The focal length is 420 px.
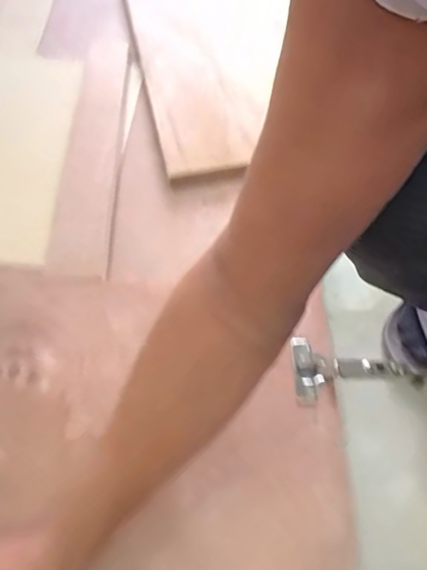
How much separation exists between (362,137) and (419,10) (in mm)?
51

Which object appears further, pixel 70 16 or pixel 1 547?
pixel 70 16

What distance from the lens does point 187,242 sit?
518 millimetres

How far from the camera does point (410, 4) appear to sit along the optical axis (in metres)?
0.166

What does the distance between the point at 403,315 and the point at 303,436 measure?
9.47 inches

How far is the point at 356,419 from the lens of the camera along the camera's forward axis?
495 millimetres

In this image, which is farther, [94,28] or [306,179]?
[94,28]

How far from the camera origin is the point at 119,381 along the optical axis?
0.407 metres

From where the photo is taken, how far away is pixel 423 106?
0.613ft

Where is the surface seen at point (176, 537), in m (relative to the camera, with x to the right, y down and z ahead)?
(-0.031, 0.206, 0.339)

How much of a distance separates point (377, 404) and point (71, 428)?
1.158 feet

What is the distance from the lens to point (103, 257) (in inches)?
19.59

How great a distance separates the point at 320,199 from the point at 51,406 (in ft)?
1.039

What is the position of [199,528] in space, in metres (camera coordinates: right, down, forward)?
(-0.012, 0.203, 0.346)

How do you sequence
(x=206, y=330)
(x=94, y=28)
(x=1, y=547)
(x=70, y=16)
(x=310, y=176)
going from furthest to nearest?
(x=94, y=28), (x=70, y=16), (x=1, y=547), (x=206, y=330), (x=310, y=176)

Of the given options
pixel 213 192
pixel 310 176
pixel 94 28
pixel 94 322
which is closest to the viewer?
pixel 310 176

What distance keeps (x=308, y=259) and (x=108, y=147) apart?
1.387 ft

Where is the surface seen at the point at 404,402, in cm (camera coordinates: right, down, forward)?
(23.6, 14.5, 51.1)

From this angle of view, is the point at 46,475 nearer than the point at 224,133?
Yes

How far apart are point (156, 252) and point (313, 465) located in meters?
0.284

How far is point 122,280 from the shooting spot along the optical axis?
1.523 ft

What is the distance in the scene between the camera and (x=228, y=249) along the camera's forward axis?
0.864 feet

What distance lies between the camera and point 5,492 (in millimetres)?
335
